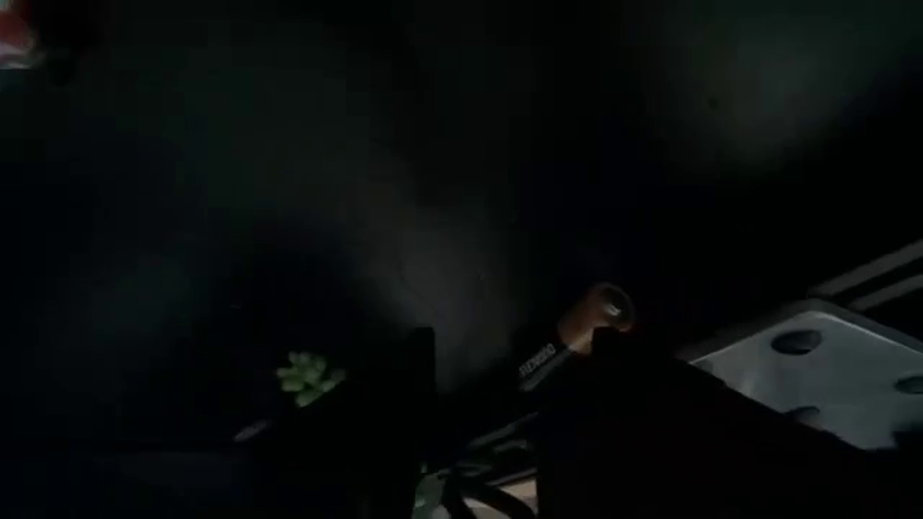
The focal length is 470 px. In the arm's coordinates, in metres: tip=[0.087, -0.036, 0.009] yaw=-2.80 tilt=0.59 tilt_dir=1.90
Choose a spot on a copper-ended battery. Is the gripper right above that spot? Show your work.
Copper-ended battery: pixel (576, 335)
Spot straight below the gripper: (508, 267)
Gap right in the picture: about 0.020 m
Gap up in the picture: about -0.017 m
Picture right, in the arm's axes = (cos(yaw), sin(yaw)) = (cos(-2.80), sin(-2.80)) = (-0.942, -0.335)
Picture up, in the arm's axes = (-sin(yaw), cos(yaw)) = (0.335, -0.942)
Move = gap right * picture right + gap up * picture up = 0.020 * (-0.942, -0.335) + (-0.017) * (0.335, -0.942) = (-0.025, 0.009) m
Goal = tip + move = (0.087, -0.036) + (-0.025, 0.009) = (0.062, -0.027) m
Distance to move = sqrt((-0.025)^2 + 0.009^2) = 0.027 m
Lined up (within 0.02 m)? 0.027 >= 0.02, so no
